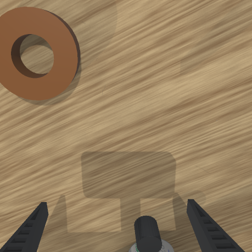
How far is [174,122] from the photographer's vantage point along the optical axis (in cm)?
22.4

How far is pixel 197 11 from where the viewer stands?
0.624 feet

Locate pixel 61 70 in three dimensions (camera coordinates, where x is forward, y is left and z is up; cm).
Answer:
(18.1, 4.9, 4.2)

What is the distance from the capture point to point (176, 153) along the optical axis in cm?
23.6

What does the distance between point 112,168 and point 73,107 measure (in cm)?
7.3

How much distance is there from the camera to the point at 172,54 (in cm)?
20.1

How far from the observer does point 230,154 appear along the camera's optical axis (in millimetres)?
240

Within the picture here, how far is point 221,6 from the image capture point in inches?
7.49

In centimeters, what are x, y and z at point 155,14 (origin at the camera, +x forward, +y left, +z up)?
(18.9, -2.2, 8.7)

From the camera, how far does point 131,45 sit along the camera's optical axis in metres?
0.196

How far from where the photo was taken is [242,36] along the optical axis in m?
0.200

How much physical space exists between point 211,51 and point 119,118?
94 millimetres

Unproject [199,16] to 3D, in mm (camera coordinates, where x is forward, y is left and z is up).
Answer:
(192, -56, 85)

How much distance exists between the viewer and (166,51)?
20.0 centimetres
